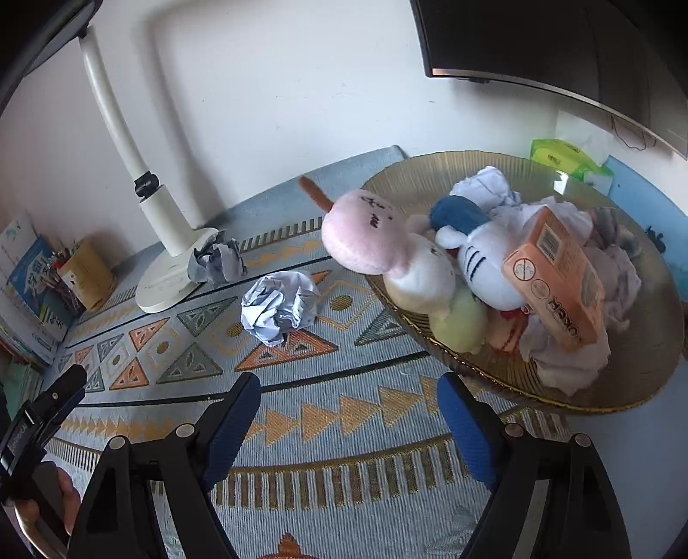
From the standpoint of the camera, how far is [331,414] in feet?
0.514

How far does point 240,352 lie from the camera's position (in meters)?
0.204

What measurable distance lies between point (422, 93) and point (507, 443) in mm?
388

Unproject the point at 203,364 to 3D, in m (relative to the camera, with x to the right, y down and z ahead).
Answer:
(-0.125, 0.053, 0.204)

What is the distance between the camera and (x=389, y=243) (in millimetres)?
105

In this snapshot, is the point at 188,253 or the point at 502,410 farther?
the point at 188,253

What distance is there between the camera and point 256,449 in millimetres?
148

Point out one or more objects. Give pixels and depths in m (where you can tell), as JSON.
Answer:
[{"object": "pink plush", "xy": [366, 239], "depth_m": 0.101}, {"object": "green tissue box", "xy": [568, 159]}, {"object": "golden woven basket", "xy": [602, 400]}, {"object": "orange box", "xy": [555, 280]}, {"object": "white crumpled paper ball", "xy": [280, 306], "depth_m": 0.168}, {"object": "grey crumpled paper", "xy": [217, 261], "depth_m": 0.229}]

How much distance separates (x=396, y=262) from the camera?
0.107m

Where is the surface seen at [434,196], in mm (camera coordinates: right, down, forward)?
(79, -97, 217)

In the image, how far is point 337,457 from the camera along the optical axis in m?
0.137

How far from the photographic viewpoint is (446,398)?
98 mm

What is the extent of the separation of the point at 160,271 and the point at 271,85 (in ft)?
0.951

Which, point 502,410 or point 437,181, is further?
point 437,181

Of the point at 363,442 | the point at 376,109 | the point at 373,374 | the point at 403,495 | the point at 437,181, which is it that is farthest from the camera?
the point at 376,109

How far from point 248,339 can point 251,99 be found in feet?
0.981

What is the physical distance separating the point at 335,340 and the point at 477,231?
0.403ft

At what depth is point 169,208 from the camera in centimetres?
27.8
